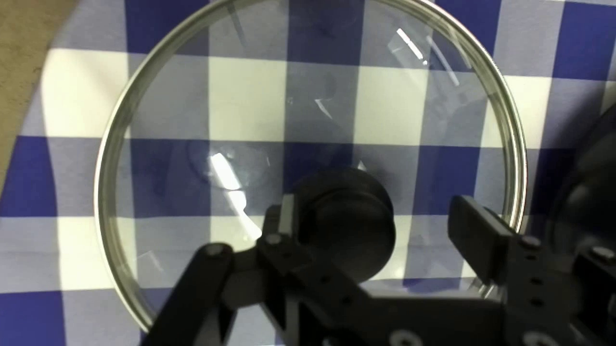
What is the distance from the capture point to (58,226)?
19.2 centimetres

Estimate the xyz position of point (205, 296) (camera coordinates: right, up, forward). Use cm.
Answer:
(-2.7, -3.2, 9.3)

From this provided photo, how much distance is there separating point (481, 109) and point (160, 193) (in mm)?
193

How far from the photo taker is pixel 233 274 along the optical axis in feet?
0.36

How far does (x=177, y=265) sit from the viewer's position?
0.21m

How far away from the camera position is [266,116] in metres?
0.20

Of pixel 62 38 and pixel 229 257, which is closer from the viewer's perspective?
pixel 229 257

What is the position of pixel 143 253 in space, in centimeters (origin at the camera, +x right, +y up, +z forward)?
(-9.5, -4.5, 20.3)

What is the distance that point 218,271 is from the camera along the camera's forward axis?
104mm

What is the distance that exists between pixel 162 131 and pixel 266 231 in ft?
0.32

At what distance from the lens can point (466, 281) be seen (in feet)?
0.78

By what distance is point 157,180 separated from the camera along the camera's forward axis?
0.638ft

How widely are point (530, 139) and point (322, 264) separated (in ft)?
0.60

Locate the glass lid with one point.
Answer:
(313, 110)

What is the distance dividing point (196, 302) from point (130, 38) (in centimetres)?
14.6

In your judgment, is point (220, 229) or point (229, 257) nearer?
point (229, 257)

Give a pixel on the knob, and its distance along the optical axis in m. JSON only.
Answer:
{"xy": [354, 230], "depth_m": 0.166}

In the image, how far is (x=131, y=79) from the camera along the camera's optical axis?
17.7cm

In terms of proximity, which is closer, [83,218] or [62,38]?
[62,38]
